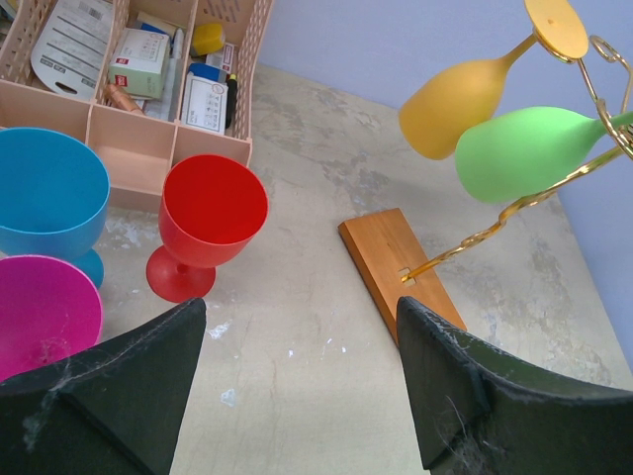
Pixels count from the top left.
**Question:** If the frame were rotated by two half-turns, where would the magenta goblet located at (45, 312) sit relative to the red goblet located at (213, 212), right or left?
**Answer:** left

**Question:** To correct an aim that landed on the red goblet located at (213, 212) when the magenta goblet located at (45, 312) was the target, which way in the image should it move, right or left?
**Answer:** left

